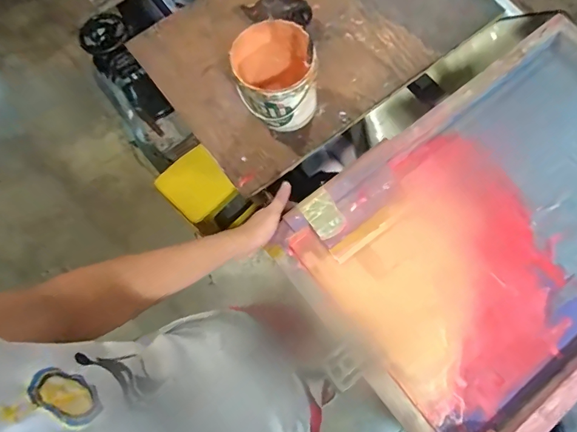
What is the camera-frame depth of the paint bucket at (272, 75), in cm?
62.1
